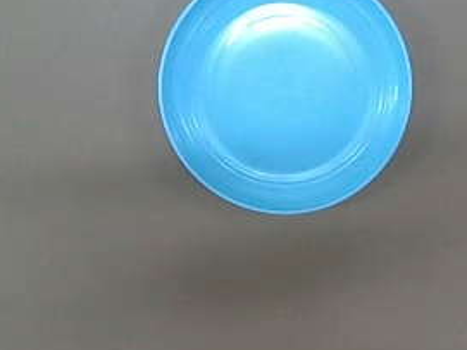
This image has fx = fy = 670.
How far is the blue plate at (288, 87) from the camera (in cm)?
52.6
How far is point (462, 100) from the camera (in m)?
0.555
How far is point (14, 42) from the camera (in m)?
0.528
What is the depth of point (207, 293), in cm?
58.2
